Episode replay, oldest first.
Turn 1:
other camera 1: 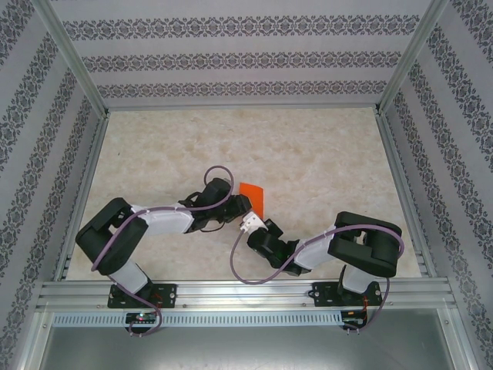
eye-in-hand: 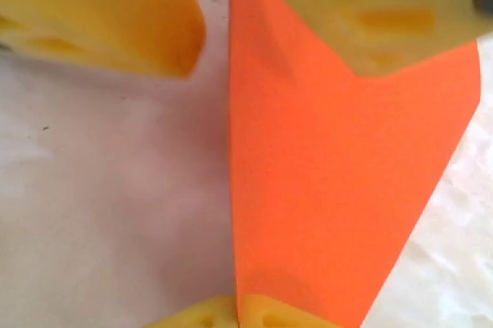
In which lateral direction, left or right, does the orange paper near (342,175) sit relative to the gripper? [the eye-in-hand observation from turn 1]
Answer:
Right.
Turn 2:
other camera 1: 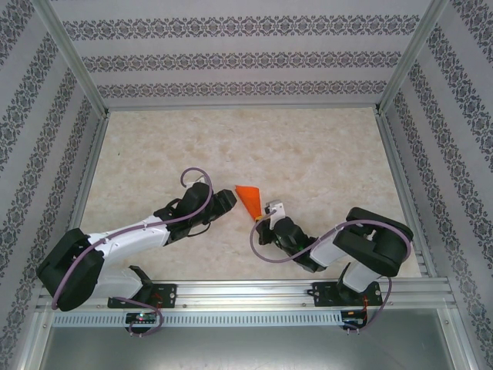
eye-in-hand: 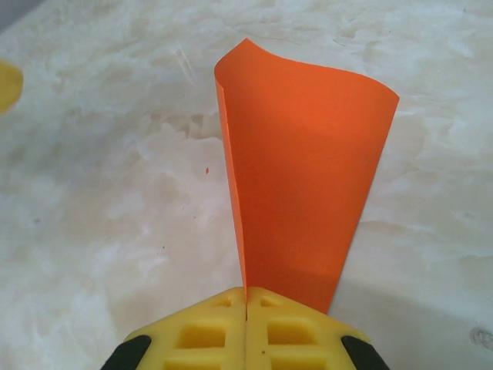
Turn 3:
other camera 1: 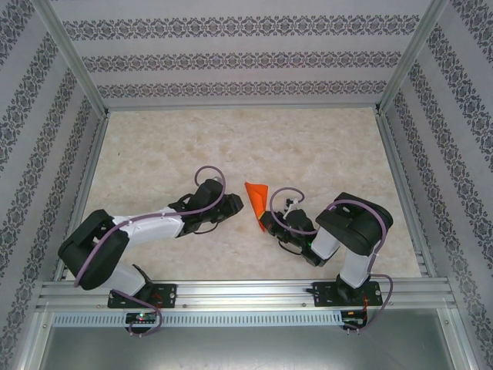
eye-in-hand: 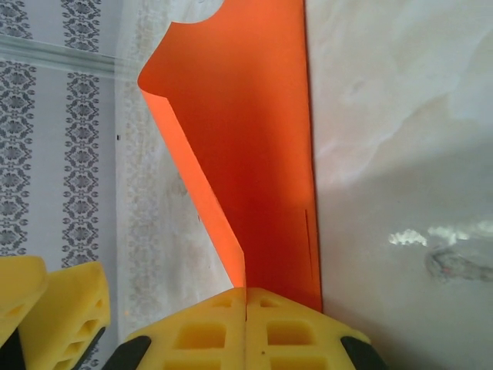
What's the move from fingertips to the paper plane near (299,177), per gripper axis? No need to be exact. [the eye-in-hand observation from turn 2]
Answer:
0.03 m to the right, 0.01 m up, 0.07 m forward.
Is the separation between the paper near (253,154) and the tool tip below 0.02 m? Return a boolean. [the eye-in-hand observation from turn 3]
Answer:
False
